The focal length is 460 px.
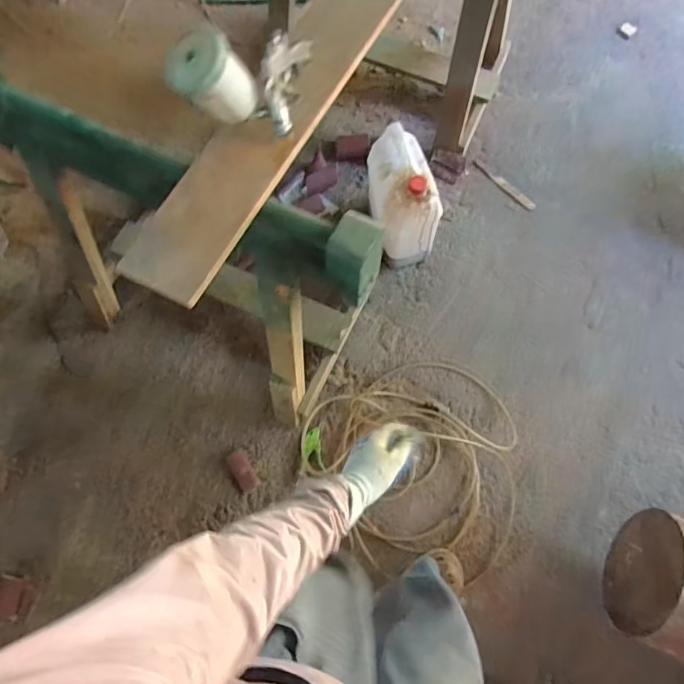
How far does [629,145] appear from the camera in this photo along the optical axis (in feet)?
4.802

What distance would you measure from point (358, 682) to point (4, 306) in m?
1.512

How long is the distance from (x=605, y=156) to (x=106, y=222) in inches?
62.61

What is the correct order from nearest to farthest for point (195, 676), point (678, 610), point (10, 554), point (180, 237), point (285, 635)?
point (195, 676) < point (285, 635) < point (180, 237) < point (678, 610) < point (10, 554)

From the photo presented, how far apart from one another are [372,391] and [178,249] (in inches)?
29.65

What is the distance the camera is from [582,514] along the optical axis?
48.06 inches

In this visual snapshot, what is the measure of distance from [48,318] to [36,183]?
0.529m

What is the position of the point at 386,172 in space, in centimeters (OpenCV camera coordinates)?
(11.2, -42.5, 115.8)

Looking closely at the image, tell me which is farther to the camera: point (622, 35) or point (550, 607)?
point (622, 35)

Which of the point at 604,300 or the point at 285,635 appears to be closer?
the point at 285,635

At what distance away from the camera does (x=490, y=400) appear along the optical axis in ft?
4.265

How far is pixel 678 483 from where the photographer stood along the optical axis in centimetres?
122.9

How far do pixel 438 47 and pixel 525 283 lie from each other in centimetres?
86.8

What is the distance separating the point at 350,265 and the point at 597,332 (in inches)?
38.18

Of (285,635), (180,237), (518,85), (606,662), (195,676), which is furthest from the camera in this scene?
(518,85)

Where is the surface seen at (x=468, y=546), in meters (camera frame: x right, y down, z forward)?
(0.330, 0.536, 1.207)

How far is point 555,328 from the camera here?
1.350 metres

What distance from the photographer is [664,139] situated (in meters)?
1.482

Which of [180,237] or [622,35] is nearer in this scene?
[180,237]

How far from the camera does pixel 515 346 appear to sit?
52.93 inches

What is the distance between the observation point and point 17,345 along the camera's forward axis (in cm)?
137.9

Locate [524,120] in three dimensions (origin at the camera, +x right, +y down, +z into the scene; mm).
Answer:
(588, -716, 1500)

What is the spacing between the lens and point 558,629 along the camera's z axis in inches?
45.18
